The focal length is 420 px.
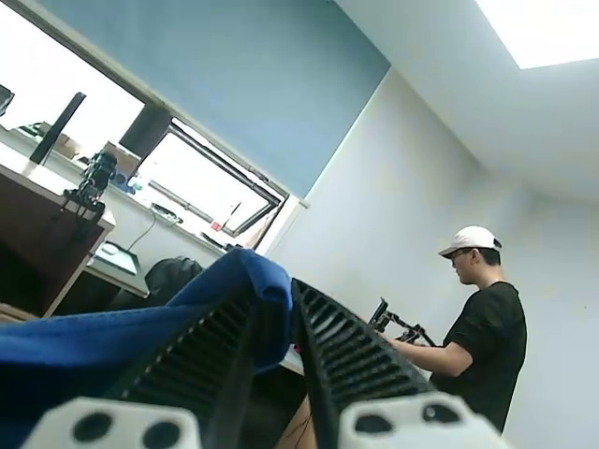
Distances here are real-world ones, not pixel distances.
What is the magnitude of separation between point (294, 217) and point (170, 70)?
107.9 cm

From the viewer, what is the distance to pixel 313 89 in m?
2.446

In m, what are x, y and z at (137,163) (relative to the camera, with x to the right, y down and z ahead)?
(-0.852, -0.306, 2.102)

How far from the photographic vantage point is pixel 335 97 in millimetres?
2525

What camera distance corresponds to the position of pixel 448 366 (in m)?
1.483

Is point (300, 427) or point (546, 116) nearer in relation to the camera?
point (300, 427)

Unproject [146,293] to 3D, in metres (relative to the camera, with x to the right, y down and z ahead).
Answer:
(-0.681, 0.287, 1.776)

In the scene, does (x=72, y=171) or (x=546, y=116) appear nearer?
(x=72, y=171)

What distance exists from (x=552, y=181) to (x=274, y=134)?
1949 millimetres

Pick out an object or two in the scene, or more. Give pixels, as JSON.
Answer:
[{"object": "blue shirt", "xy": [94, 355]}]

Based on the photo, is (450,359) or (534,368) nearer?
(450,359)

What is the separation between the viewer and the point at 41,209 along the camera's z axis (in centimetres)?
126.8

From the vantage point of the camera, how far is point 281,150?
8.020 ft

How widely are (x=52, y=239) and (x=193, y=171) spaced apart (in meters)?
1.134

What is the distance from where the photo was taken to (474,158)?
10.453ft

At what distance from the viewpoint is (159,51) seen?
6.722 feet

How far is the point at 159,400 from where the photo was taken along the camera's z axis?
0.083 metres

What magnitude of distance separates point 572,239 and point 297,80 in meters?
2.092
